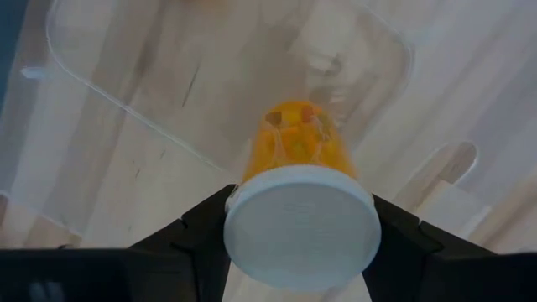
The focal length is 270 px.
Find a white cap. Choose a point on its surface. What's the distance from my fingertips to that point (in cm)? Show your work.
Where the fingertips would meet: pixel (295, 201), depth ~ 11.0 cm
White cap: pixel (303, 225), depth ~ 7.4 cm
Forward = object depth - fingertip depth = 7.4 - 11.0 = -3.6 cm
Right of the fingertips ~ -0.1 cm
Down from the fingertips ~ 0.0 cm
Distance = sqrt(forward**2 + right**2 + down**2) = sqrt((-3.6)**2 + (-0.1)**2 + 0.0**2) = 3.6 cm
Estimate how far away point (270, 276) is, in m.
0.08
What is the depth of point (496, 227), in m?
0.17
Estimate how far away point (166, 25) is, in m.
0.14
